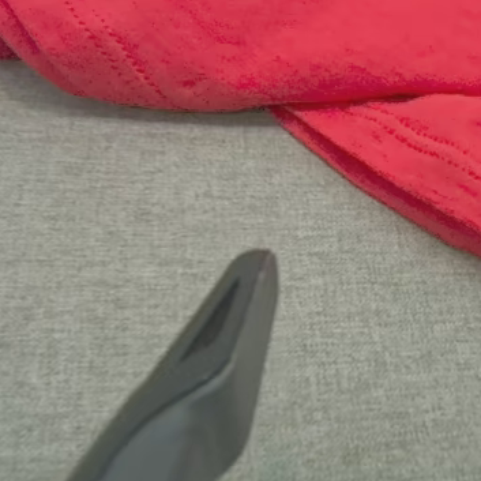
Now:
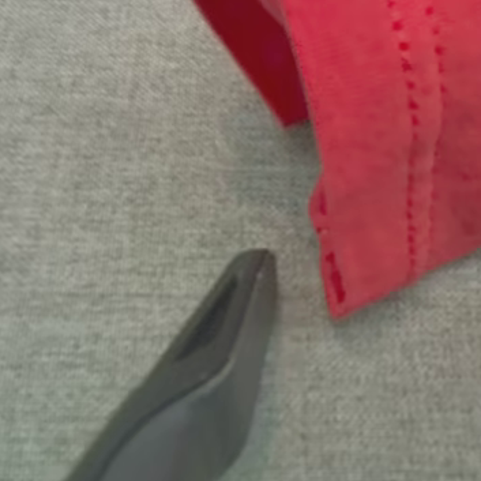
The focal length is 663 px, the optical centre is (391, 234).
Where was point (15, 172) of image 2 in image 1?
out of view
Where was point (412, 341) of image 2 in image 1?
out of view
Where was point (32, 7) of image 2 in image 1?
out of view
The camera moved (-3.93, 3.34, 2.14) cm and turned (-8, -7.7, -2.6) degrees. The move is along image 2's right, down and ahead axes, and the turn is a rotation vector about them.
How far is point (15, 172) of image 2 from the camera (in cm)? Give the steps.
In image 1: out of view, so can't triangulate
Estimated depth ≈ 11.3 cm
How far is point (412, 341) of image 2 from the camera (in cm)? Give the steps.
In image 1: out of view, so can't triangulate
Estimated depth ≈ 10.8 cm
